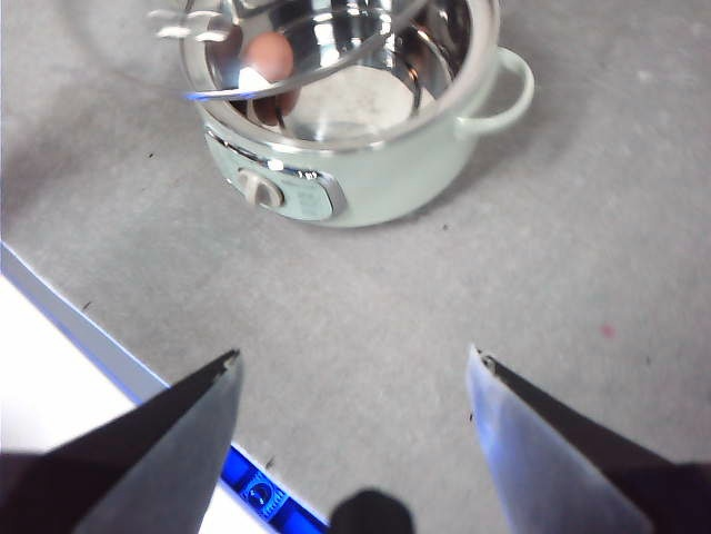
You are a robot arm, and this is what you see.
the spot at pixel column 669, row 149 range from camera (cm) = 46.0
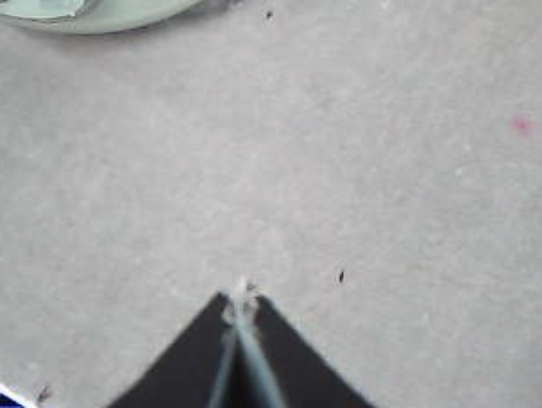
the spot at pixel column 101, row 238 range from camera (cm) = 43.1
